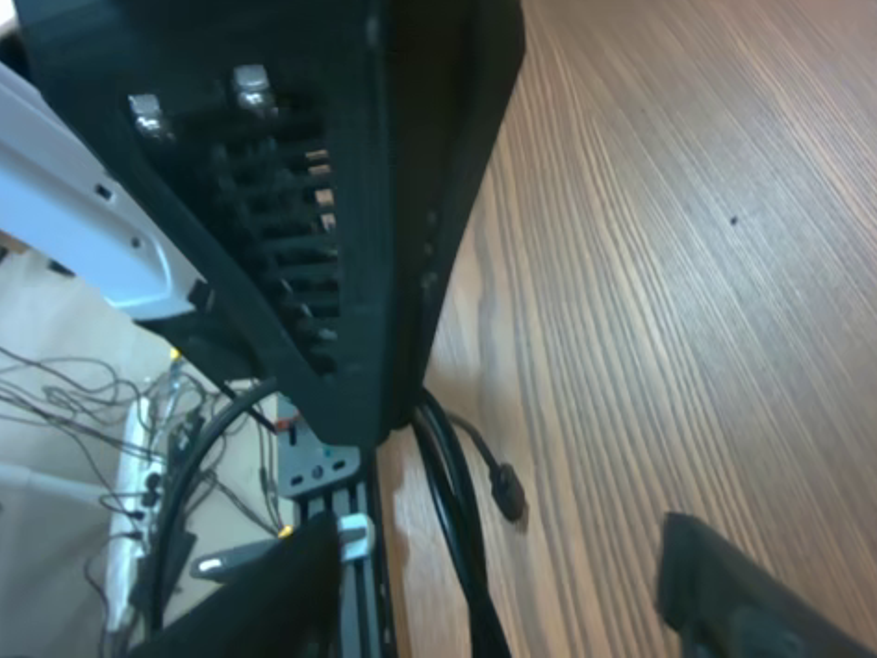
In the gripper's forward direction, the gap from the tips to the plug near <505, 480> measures 23.4 cm.
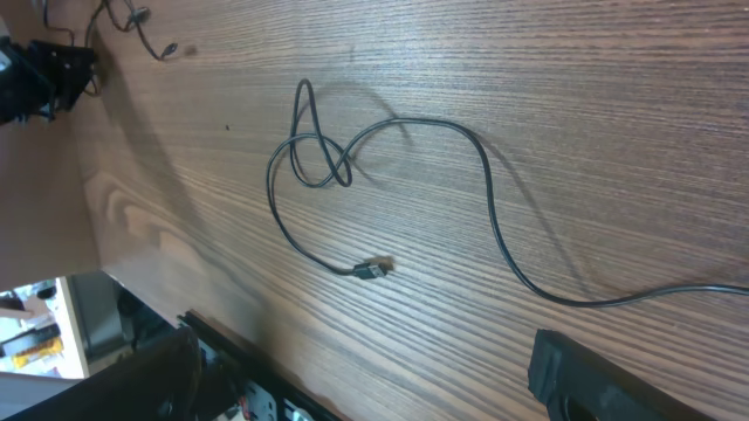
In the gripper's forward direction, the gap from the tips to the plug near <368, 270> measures 19.2 cm.
